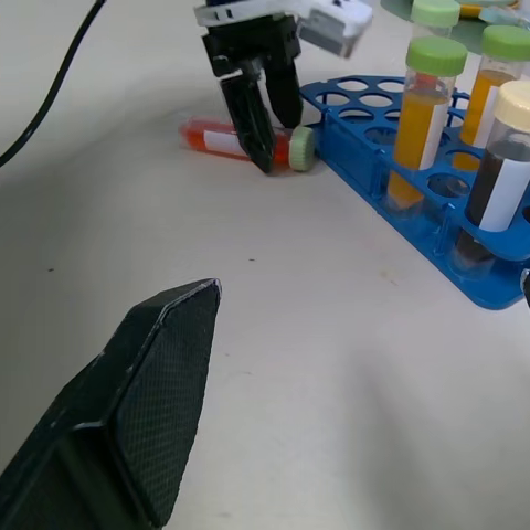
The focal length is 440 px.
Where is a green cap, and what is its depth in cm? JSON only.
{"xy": [433, 55], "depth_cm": 24.7}
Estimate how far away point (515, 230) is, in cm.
25.5
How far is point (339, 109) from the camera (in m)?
0.34
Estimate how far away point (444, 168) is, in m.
0.30
